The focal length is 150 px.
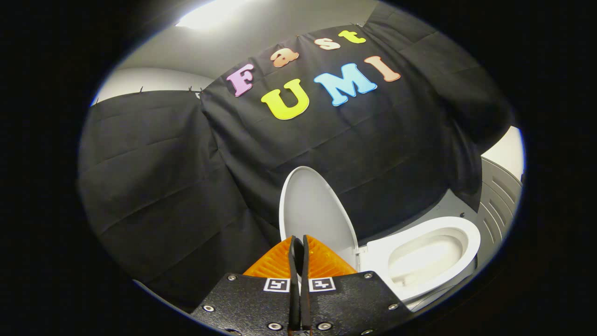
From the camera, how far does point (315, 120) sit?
873 millimetres

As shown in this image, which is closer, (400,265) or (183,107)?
(400,265)

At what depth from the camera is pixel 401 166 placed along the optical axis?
33.94 inches

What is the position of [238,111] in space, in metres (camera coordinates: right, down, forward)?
(-0.462, -0.502, 0.922)

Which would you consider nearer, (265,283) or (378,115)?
(265,283)

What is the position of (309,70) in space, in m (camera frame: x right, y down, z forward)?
(0.034, -0.791, 0.799)

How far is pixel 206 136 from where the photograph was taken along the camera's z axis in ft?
3.083

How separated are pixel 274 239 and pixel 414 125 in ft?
4.479

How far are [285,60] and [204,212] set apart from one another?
1.279 meters

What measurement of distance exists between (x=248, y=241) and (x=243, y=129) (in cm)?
87.6

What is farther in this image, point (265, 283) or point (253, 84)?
point (253, 84)

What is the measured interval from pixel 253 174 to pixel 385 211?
0.986 metres

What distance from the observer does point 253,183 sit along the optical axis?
1005mm

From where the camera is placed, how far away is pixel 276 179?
996 mm

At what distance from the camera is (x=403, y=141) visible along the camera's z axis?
0.821 metres

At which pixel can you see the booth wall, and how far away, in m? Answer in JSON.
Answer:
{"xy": [186, 186], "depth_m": 0.709}

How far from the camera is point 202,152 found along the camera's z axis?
0.877 metres

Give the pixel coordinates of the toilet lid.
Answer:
[311, 210]

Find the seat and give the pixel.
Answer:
[426, 255]

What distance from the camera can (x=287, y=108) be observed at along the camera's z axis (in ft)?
2.891
